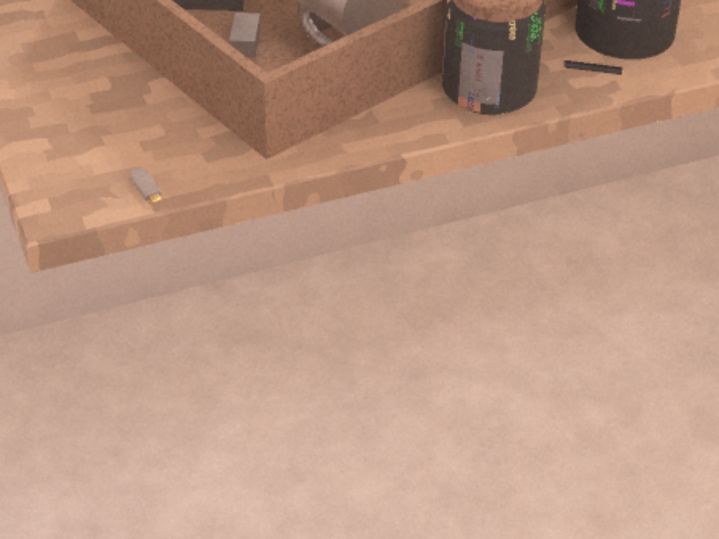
I wonder if the surface at (32, 460) is further away from the camera than the surface at (571, 93). Write 1 for yes and 0 for no. Answer: 1
I wonder if the surface at (226, 88) is further away from the camera than the surface at (420, 395). Write 1 for yes and 0 for no. Answer: 0
I wonder if the surface at (185, 385) is further away from the camera than the block @ (245, 34). Write 1 for yes and 0 for no. Answer: 1
At what distance from the camera does the surface at (72, 207) appear (centimeters)? Reply in plain English. Answer: Approximately 131 cm.
What's the range from the camera to the surface at (161, 199) (centimeters)? Reply in plain English. Answer: About 131 cm from the camera.
Checking: how far is the surface at (420, 395) from the block @ (245, 34) (centimeters)? Reply in plain English. Answer: 84 cm or so.
Straight-line distance, the surface at (72, 207) to the surface at (571, 93) (centimeters)? Reply in plain English. Answer: Best guess: 43 cm.
